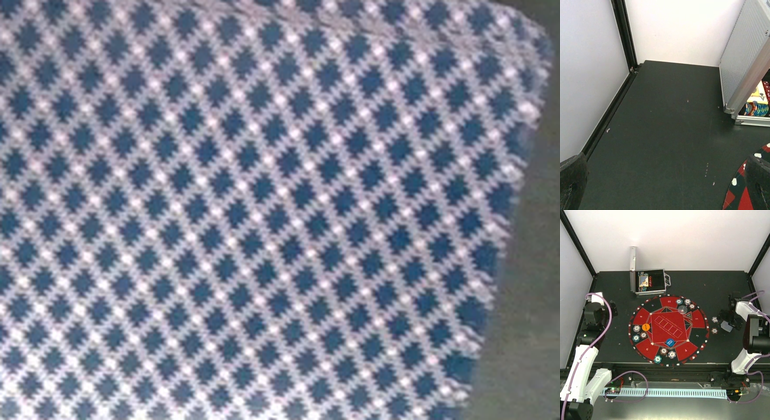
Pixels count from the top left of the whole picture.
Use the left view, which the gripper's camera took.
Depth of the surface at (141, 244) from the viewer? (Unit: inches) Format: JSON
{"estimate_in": 3.4}

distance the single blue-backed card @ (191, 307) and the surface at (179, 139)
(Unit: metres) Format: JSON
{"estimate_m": 0.019}

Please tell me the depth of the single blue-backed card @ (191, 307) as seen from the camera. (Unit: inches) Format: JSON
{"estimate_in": 3.5}

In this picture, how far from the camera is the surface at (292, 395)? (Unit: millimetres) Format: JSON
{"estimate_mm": 95}

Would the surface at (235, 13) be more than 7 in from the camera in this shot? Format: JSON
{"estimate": false}

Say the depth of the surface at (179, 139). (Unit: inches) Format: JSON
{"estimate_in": 3.3}

